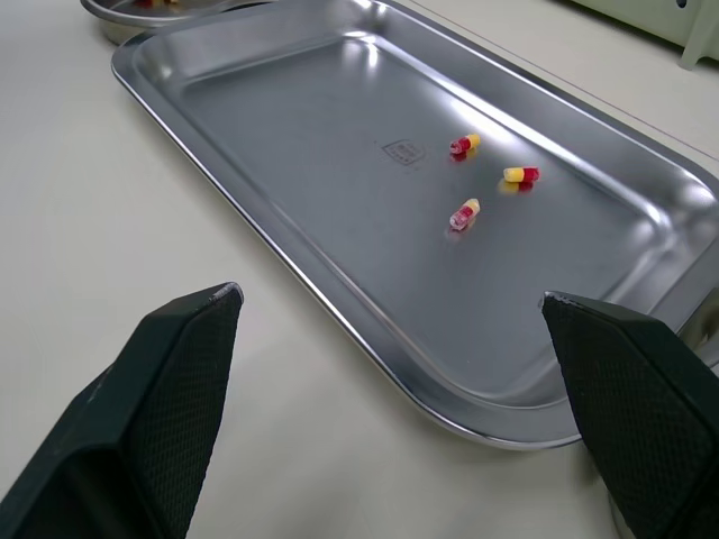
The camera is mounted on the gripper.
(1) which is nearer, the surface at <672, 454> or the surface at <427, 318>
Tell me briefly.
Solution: That's the surface at <672, 454>.
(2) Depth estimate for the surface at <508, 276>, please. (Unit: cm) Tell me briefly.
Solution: Maybe 19.4 cm.
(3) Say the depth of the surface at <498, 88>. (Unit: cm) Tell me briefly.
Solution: It's 28.0 cm away.
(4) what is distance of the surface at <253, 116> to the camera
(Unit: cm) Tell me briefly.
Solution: Maybe 25.3 cm.
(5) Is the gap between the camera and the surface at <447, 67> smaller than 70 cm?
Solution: yep
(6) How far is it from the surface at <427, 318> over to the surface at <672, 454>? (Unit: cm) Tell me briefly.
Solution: Close to 11.5 cm.
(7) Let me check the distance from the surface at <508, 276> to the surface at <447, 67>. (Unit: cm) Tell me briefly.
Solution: Around 17.7 cm, point to point.
